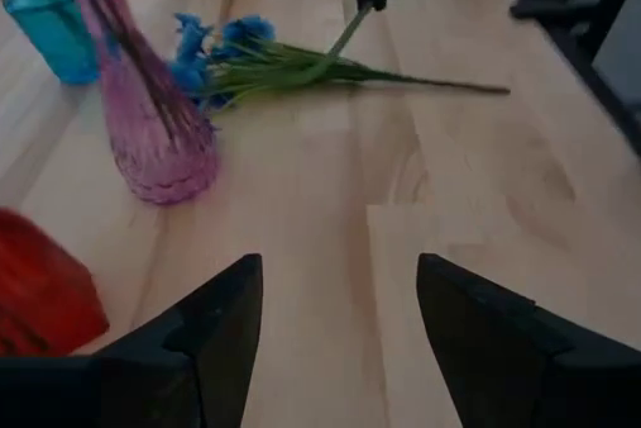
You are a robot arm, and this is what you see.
Along the tool's pointing axis, how far past the tip is the teal vase near (41, 4), in millimetres? A rough figure will do. Number only.
291
With respect to the gripper, is the teal vase near (41, 4) located on the left or on the right?
left
Relative to my gripper, is the red vase near (6, 288) on the left or the right?
left
I need the approach-axis distance from the fingertips to the red vase near (6, 288). Measure in millimetres. A rough figure will do. Number only.
63
